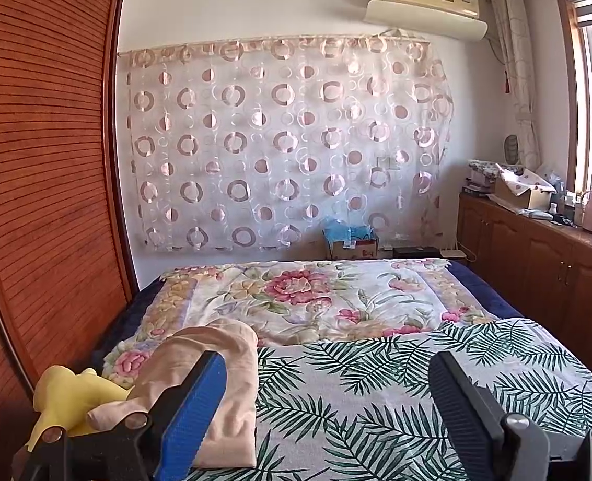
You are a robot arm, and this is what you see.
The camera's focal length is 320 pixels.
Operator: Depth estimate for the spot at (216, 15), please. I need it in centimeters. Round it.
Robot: 173 centimeters
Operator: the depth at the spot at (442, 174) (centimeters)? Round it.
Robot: 208 centimeters
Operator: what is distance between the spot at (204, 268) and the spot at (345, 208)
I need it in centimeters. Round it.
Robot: 107 centimeters
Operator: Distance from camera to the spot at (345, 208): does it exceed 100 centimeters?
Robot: yes
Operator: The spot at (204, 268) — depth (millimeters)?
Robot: 1433 millimeters
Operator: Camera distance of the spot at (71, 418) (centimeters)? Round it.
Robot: 38 centimeters
